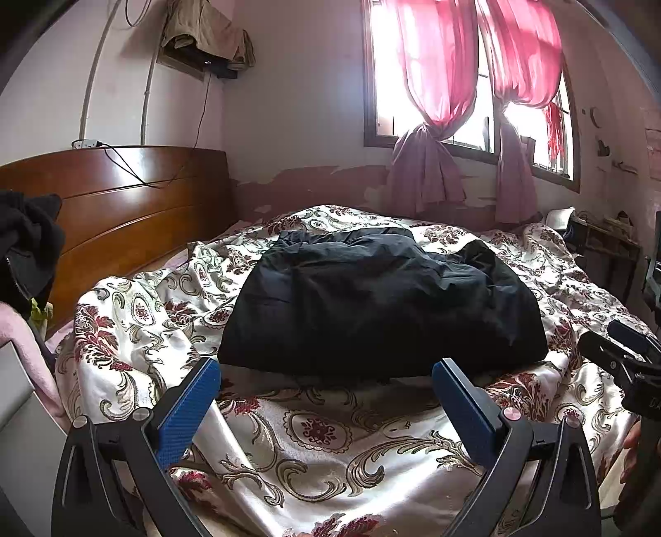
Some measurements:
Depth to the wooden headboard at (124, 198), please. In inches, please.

Roughly 25.4 in from the viewpoint.

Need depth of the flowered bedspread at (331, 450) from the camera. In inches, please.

It's roughly 9.5 in from the lens.

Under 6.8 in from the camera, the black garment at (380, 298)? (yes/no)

no

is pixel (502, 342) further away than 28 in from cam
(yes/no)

no

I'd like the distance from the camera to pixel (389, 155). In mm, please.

It's about 1321 mm away.

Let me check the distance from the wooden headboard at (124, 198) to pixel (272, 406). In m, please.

roughly 0.873 m

